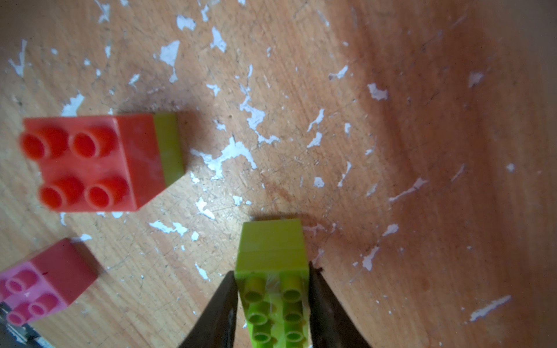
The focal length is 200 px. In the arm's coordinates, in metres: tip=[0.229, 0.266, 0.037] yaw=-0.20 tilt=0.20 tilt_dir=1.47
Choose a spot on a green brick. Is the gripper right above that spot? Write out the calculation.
Green brick: pixel (271, 246)
Where the gripper would land: (274, 281)
Gap right in the picture ≈ -0.001 m
Gap up in the picture ≈ 0.018 m
Picture right, in the arm's axes = (cos(yaw), sin(yaw)) = (cos(-0.20), sin(-0.20)) = (0.980, -0.199)
Picture up, in the arm's axes = (-sin(yaw), cos(yaw)) = (0.199, 0.980)
Move = gap right × picture right + gap up × picture up = -0.001 × (0.980, -0.199) + 0.018 × (0.199, 0.980) = (0.003, 0.018) m
Goal = tip + move = (0.229, 0.266) + (0.003, 0.018) = (0.232, 0.284) m
Length of the move = √(0.003² + 0.018²) = 0.018 m
Lined up (within 0.02 m)? 0.018 < 0.02, so yes
